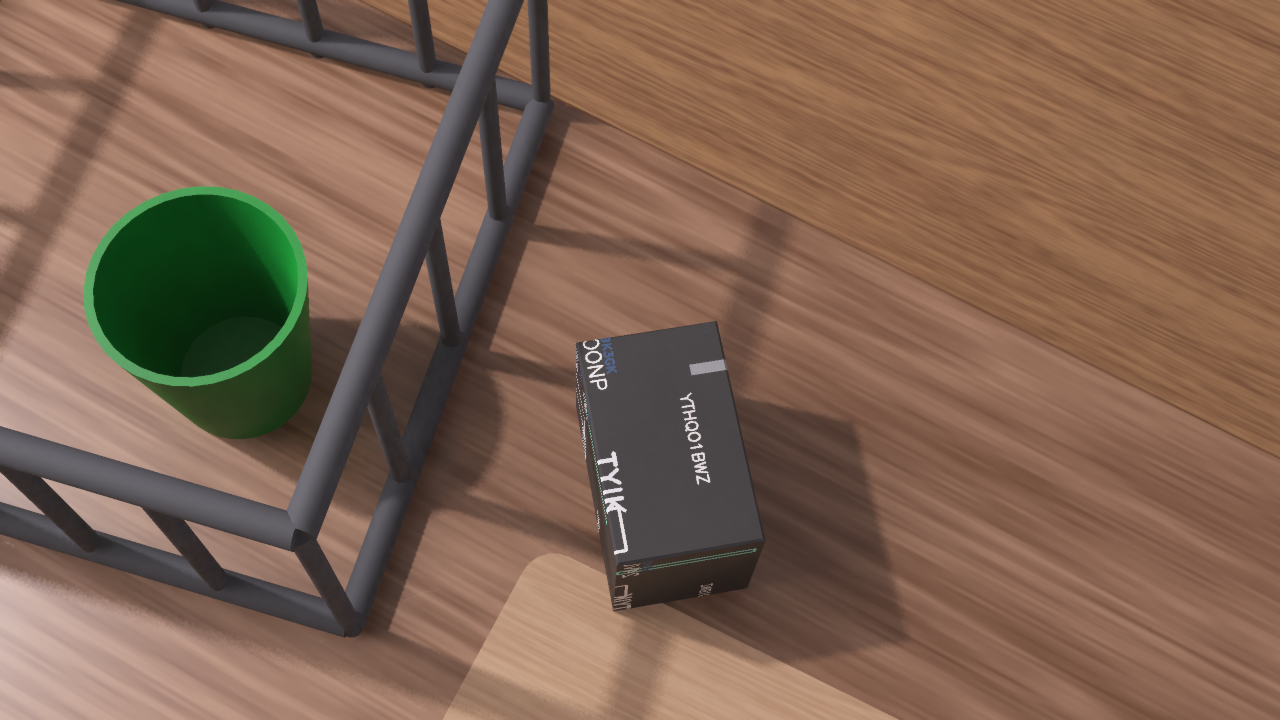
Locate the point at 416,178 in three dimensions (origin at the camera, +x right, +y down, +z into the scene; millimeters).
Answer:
(-86, -70, 610)

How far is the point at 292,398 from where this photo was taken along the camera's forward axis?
1.817 feet

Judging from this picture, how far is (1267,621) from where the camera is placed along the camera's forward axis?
0.555 m

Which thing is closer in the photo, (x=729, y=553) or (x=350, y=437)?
(x=350, y=437)

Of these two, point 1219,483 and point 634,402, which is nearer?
point 634,402

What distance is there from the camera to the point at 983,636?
549 millimetres

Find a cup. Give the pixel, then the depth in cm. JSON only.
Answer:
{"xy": [206, 308], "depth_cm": 57.0}

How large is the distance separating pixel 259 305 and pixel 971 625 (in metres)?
0.277

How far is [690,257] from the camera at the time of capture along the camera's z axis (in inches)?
23.67

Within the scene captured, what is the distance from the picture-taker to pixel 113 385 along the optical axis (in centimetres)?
57.3

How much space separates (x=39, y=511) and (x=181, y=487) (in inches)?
5.71

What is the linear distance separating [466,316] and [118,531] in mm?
143

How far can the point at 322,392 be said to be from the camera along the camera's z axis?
1.887 ft

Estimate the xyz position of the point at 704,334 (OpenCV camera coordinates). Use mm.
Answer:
(21, -8, 522)

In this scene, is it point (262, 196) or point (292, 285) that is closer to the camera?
point (292, 285)

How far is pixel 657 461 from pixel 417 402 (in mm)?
104

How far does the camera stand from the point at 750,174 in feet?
4.745

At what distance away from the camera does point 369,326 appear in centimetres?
45.7
